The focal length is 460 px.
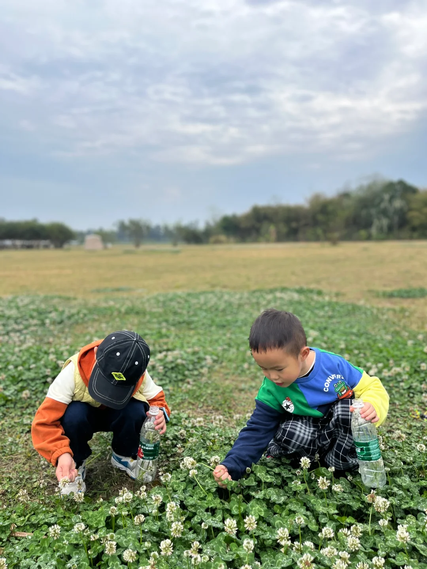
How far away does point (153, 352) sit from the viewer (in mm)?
6906

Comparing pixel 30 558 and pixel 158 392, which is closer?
pixel 30 558

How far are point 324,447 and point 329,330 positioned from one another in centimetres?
550

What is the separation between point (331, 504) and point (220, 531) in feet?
2.28

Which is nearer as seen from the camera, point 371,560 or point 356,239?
point 371,560

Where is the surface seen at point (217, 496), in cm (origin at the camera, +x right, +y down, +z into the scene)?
(3, 137, 294)

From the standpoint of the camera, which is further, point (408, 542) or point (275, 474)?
point (275, 474)

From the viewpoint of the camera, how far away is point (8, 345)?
7.43 metres

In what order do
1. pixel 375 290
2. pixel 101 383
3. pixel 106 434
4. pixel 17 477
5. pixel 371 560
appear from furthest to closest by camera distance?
1. pixel 375 290
2. pixel 106 434
3. pixel 17 477
4. pixel 101 383
5. pixel 371 560

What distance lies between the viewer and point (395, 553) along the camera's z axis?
2432 mm

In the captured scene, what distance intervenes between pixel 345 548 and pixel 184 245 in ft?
251

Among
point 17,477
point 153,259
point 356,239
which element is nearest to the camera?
point 17,477

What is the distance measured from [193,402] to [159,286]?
47.9 ft

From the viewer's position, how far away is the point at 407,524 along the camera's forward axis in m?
2.61

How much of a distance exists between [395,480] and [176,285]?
1721 centimetres

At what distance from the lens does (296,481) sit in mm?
2988

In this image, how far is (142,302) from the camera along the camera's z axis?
13188 mm

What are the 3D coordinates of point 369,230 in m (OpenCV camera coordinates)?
(24.50, -8.56, 71.75)

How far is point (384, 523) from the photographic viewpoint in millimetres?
2559

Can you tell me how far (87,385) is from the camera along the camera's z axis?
327 cm

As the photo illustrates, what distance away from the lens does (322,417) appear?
3.18m

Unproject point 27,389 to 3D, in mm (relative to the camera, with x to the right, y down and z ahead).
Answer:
(-2204, 1246, 5387)

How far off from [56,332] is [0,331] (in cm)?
102
